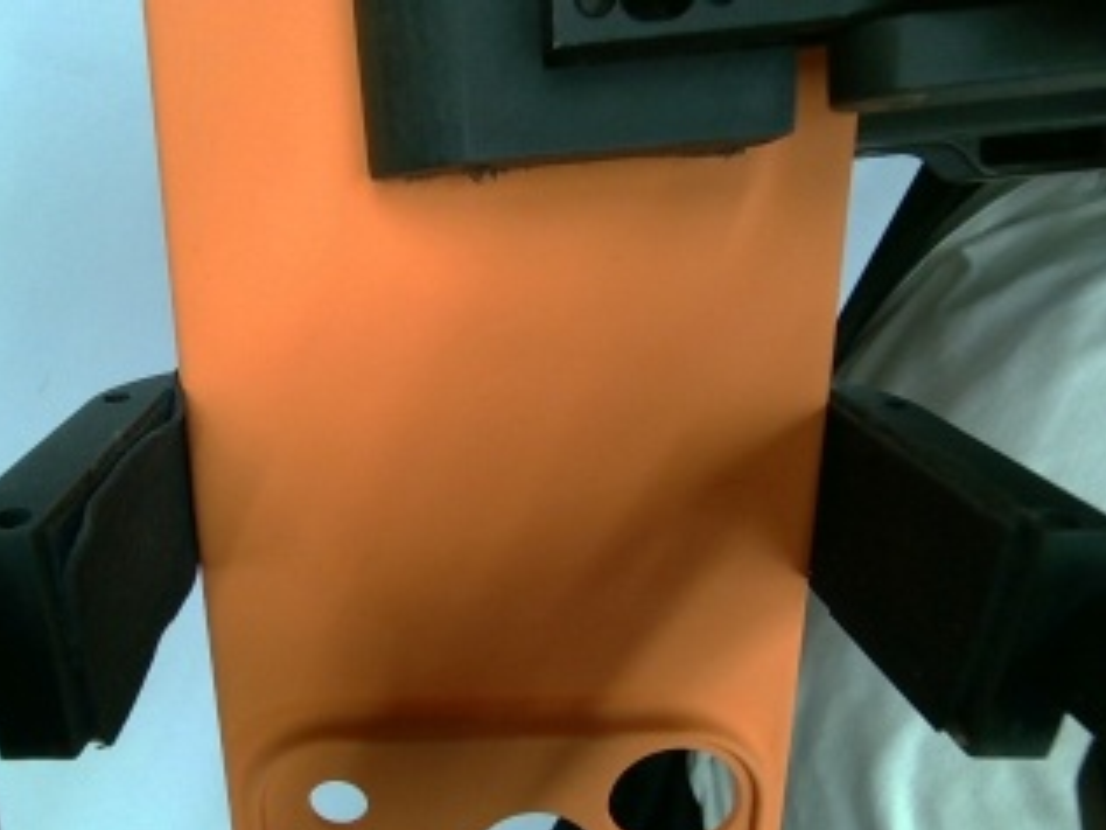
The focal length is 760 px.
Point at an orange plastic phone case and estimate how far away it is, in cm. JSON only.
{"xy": [505, 358], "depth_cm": 8.0}
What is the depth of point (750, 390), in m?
0.081
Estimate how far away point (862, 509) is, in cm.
7.8
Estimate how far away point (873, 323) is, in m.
0.298
